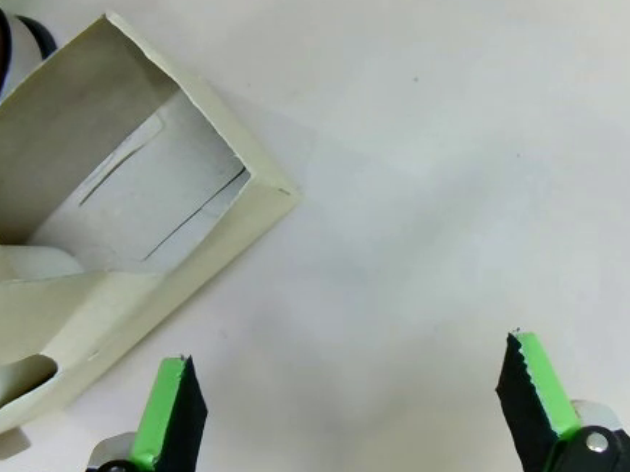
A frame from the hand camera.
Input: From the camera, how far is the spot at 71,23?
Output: 270 millimeters
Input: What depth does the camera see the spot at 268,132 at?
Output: 247 millimeters
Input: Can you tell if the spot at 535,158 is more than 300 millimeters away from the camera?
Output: nope
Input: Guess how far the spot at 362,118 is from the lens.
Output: 241 millimeters
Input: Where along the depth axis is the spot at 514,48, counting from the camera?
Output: 230 millimeters
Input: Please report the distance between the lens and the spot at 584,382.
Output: 219 millimeters
